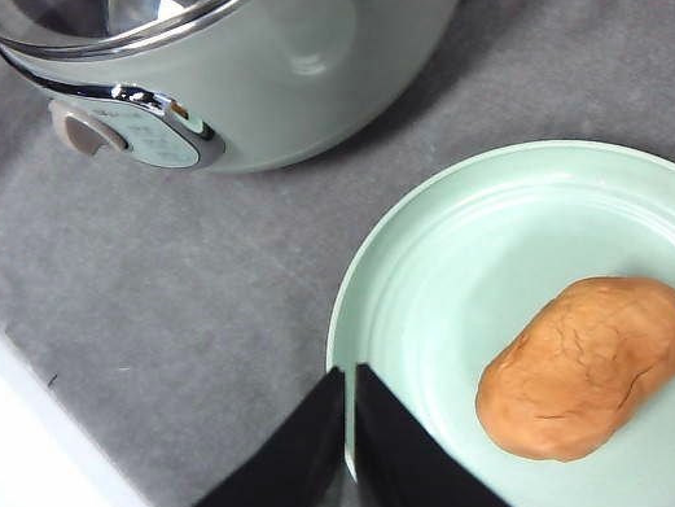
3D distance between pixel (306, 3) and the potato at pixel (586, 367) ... 173 millimetres
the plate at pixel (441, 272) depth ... 295 millimetres
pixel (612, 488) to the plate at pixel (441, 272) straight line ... 119 millimetres
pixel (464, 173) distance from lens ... 283 millimetres
